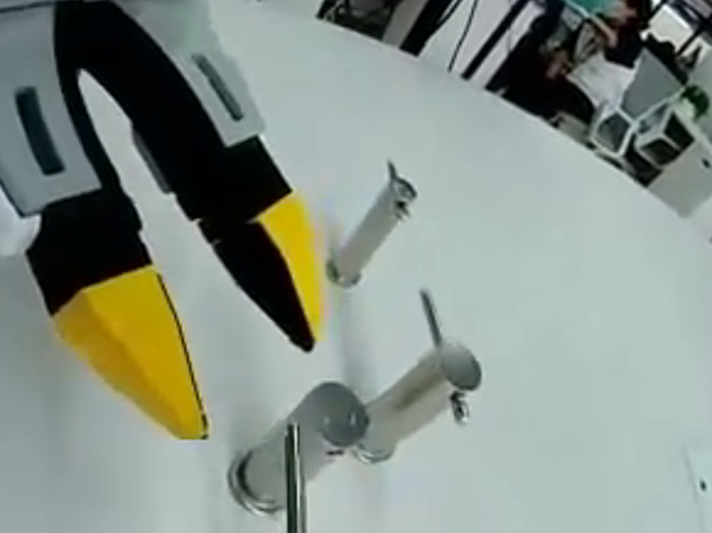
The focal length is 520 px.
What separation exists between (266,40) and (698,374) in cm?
52.0

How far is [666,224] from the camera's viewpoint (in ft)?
2.324

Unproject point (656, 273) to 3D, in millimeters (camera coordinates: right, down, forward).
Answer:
(353, -9, 537)

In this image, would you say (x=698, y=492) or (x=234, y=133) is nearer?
(x=234, y=133)

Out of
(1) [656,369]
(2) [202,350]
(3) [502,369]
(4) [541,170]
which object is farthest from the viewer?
(4) [541,170]

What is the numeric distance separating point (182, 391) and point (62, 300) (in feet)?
0.118

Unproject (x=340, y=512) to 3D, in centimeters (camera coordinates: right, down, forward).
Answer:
(-0.4, 9.3, 18.2)

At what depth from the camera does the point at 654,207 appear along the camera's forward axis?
2.383ft

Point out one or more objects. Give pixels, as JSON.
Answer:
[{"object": "cotter pin", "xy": [293, 512]}]

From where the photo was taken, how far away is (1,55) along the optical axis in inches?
3.88

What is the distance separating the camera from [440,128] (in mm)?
449

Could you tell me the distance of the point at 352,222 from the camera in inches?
11.75

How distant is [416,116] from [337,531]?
355mm

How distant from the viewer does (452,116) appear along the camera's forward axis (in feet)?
1.587

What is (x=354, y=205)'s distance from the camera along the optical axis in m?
0.310

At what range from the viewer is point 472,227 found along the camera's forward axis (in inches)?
14.27

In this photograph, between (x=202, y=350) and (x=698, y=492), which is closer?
(x=202, y=350)

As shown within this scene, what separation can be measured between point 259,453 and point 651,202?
2.574 feet
